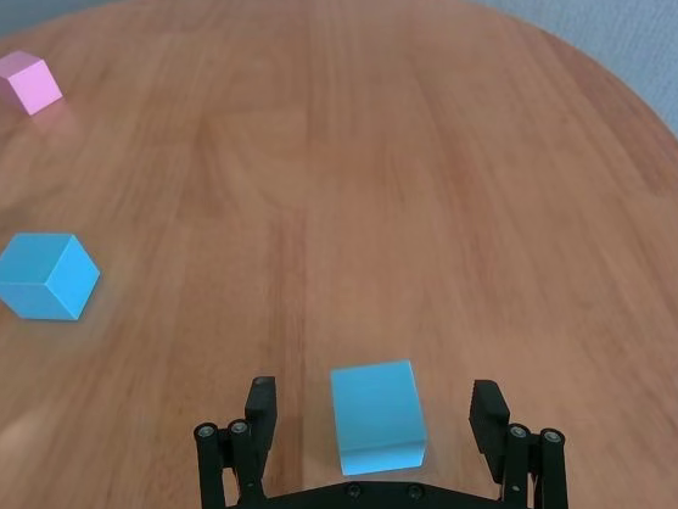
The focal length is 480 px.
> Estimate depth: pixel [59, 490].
181 mm.
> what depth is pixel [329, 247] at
255 mm.
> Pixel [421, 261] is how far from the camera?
246 mm.
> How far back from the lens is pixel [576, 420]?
189 mm.
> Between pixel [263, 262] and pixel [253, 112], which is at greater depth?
Pixel [253, 112].
